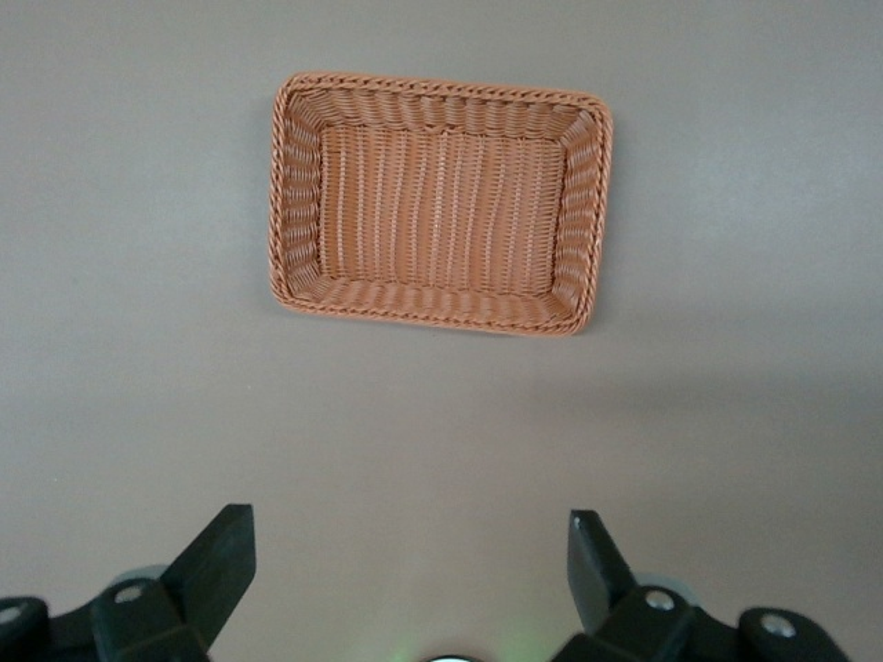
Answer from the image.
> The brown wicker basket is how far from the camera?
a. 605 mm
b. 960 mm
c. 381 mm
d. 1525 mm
a. 605 mm
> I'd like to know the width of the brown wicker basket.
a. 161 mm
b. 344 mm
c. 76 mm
b. 344 mm
